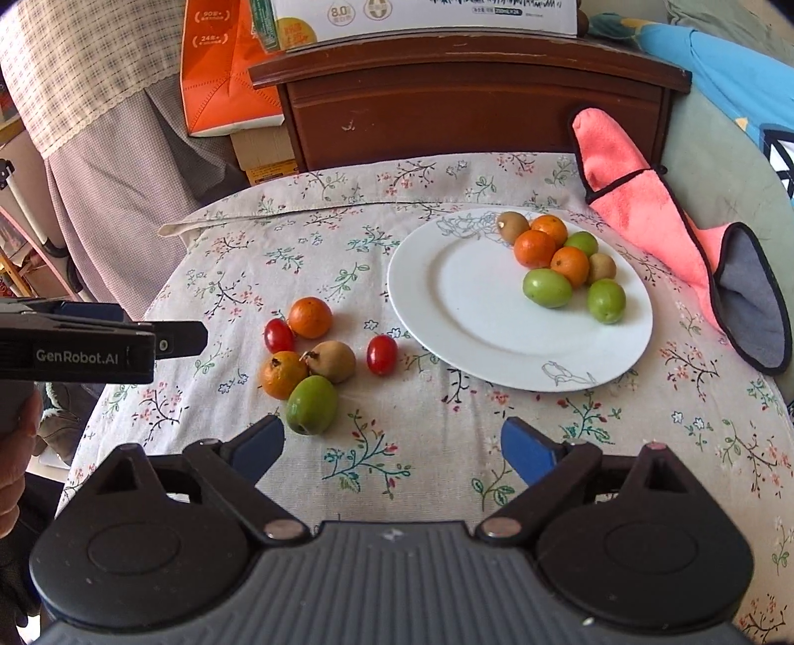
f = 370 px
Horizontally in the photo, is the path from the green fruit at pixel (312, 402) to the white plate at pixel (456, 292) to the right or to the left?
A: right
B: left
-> A
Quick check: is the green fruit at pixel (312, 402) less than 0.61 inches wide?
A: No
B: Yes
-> A
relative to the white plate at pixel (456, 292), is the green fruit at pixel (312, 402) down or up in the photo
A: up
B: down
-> B
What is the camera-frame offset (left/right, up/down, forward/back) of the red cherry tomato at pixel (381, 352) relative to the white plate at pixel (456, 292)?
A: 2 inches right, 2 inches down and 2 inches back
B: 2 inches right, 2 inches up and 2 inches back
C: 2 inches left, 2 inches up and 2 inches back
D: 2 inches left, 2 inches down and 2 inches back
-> D
